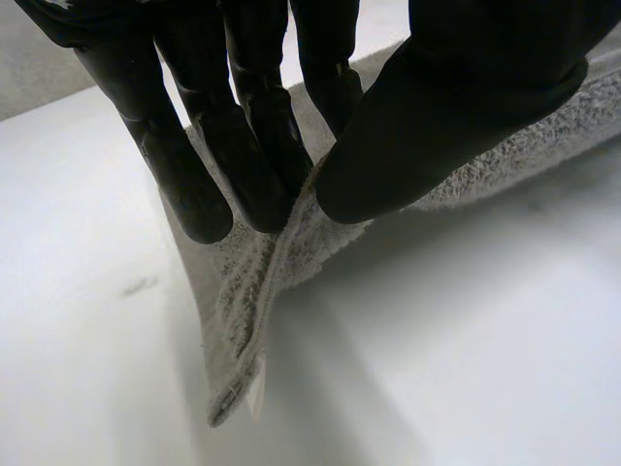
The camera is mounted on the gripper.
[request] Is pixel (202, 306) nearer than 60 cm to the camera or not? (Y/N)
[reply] Y
